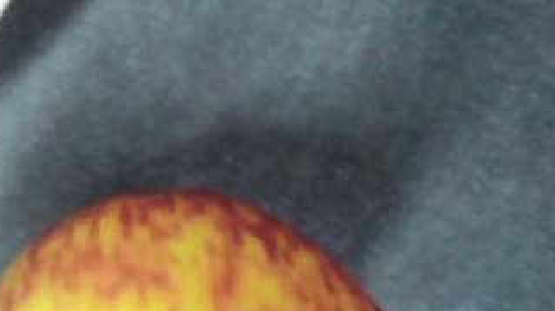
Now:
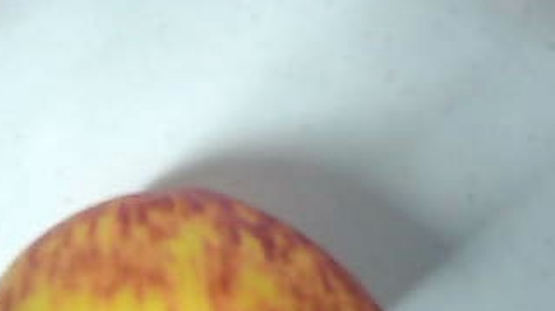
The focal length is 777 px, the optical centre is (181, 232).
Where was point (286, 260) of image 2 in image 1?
moved
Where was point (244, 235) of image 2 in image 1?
moved
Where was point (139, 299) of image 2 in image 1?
moved
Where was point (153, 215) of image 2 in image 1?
moved
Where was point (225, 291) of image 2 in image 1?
moved
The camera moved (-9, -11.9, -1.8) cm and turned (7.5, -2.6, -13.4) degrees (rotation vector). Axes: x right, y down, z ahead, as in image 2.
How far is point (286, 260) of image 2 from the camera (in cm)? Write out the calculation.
In image 1: it moved, so can't triangulate
Depth ≈ 8.9 cm
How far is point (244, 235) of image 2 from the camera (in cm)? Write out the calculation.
In image 1: it moved, so can't triangulate
Depth ≈ 8.9 cm
